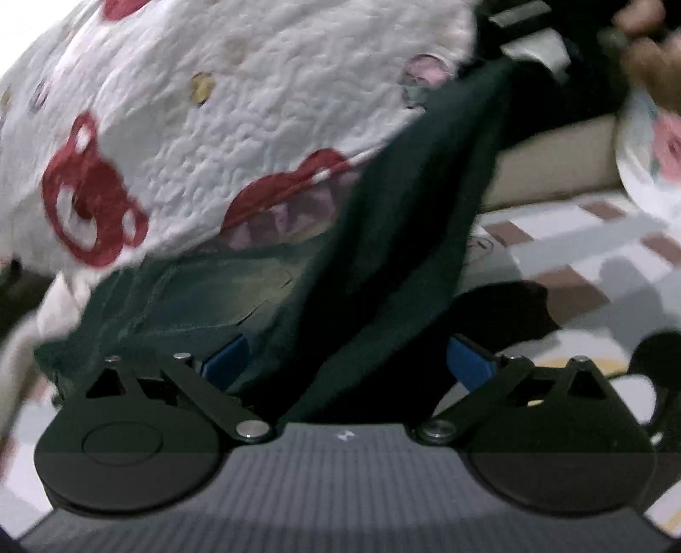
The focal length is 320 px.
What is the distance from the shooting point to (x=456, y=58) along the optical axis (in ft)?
1.10

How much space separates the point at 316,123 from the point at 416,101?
5.17 inches

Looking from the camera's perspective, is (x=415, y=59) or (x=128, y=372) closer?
(x=128, y=372)

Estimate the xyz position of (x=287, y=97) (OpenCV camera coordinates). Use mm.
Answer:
(-69, -200, 339)

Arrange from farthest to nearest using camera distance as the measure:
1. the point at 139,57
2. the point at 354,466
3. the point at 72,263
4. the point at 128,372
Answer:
1. the point at 72,263
2. the point at 139,57
3. the point at 128,372
4. the point at 354,466

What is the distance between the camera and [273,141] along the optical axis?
14.19 inches

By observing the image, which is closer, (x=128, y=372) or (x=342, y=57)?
(x=128, y=372)

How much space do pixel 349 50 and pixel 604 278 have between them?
0.41m

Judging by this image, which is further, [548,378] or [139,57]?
[139,57]

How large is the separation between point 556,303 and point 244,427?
32.0cm

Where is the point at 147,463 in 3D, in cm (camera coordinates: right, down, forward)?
(-3.7, 3.8, 4.2)

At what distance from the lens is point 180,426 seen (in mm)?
55

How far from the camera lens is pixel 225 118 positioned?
0.34m

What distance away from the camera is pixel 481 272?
0.34 metres

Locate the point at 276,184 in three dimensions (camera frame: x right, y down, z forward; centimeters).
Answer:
(-8.6, -10.0, 38.6)

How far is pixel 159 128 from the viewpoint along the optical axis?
326 millimetres

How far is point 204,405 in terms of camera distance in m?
0.07

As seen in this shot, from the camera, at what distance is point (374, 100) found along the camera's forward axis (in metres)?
0.36

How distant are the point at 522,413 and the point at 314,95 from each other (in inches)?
14.87

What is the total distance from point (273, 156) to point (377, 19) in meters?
0.22

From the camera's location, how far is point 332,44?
1.036ft

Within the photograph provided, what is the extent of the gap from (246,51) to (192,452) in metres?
0.40

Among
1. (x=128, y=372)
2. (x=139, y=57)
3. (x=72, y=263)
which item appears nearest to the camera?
(x=128, y=372)
